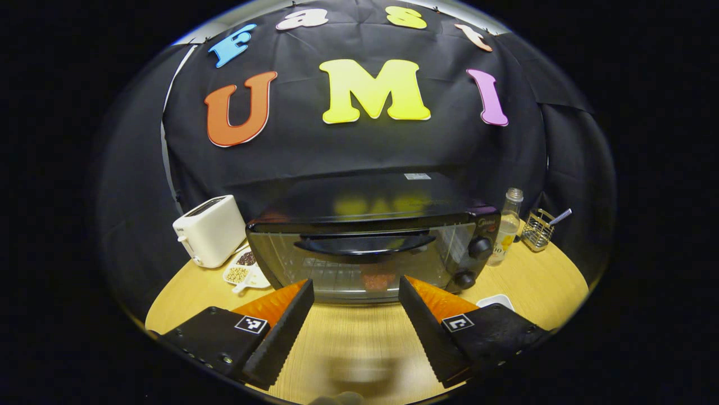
Looking through the camera, the spot at pixel x=450, y=169 is about 0.53m away.
Looking through the camera, the door handle at x=365, y=246 is about 0.17m away.
Looking through the camera, the food at x=377, y=279 is about 0.23m away.
Looking through the camera, the spot at pixel x=444, y=247 is about 0.19m away.
Looking through the camera, the spot at pixel x=283, y=233 is about 0.19m away.
Looking through the camera, the spot at pixel x=442, y=327 is about 0.06m away.
From the camera's viewpoint, the closer of the spot at pixel x=214, y=268 and the spot at pixel x=419, y=76 is the spot at pixel x=214, y=268.
